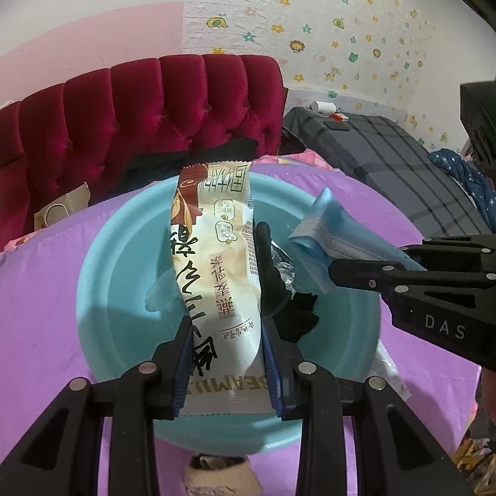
Q1. Where in the image can you see the paper bag?
A1. x=64, y=208

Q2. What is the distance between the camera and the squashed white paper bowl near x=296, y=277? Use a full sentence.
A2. I can't find the squashed white paper bowl in this picture.

Q3. narrower than 9 cm, the cream snack packet near x=218, y=266? Reply YES or NO.
A3. YES

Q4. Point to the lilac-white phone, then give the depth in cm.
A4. This image doesn't seem to have a lilac-white phone in it.

Q5. Find a grey plaid bed. Give the pixel, then the depth in cm.
A5. x=402, y=166, 95.3 cm

